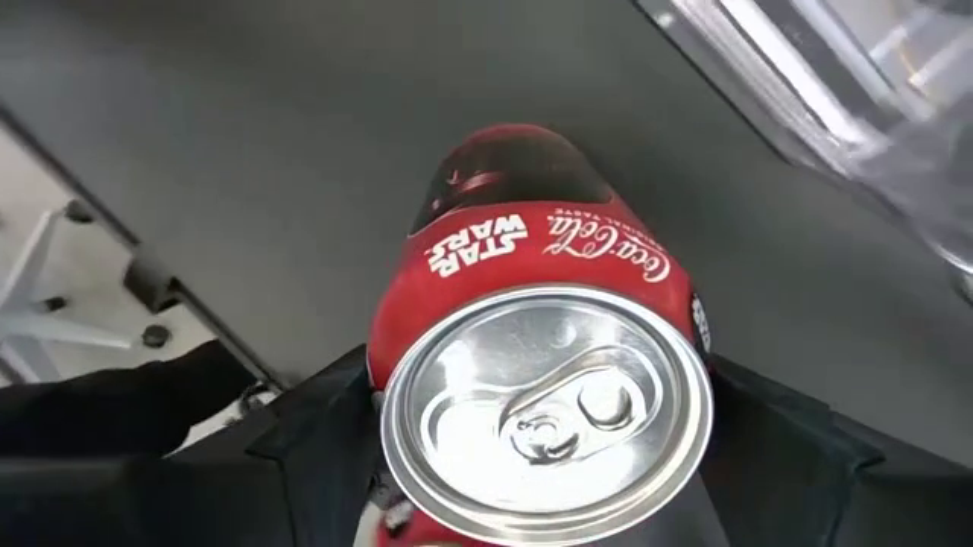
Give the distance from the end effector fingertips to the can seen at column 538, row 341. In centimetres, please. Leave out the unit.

2.4

